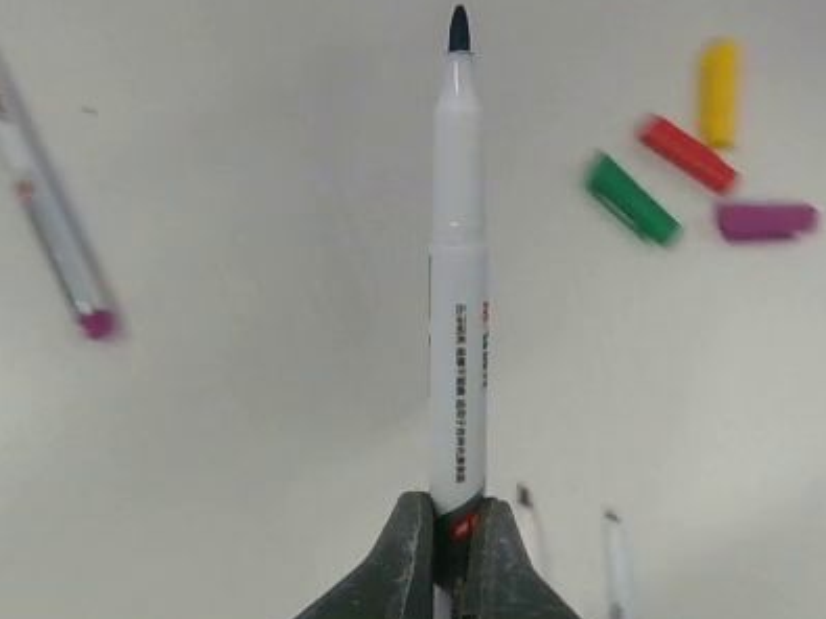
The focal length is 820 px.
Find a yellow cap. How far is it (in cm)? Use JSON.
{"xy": [720, 59], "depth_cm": 32.2}
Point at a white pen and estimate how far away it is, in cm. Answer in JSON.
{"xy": [55, 226], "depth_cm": 27.0}
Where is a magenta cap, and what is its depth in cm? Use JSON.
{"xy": [743, 220], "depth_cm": 31.9}
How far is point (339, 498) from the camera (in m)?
0.284
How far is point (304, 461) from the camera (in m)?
0.283
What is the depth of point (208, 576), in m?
0.273
